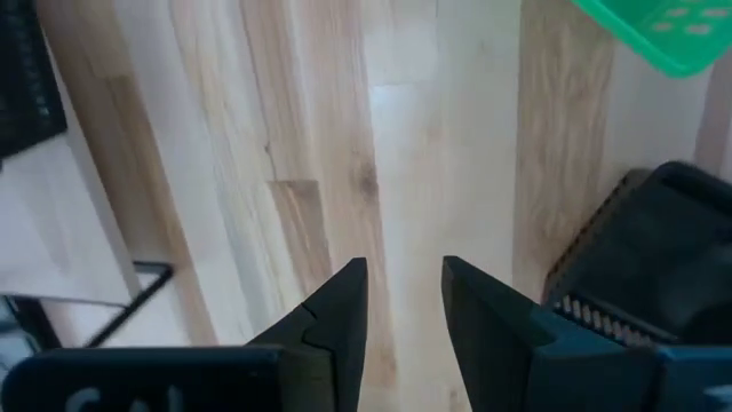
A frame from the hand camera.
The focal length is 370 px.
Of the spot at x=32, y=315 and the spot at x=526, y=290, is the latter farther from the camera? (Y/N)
N.

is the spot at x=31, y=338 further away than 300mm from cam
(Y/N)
Y.

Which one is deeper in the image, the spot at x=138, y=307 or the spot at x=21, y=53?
The spot at x=138, y=307.

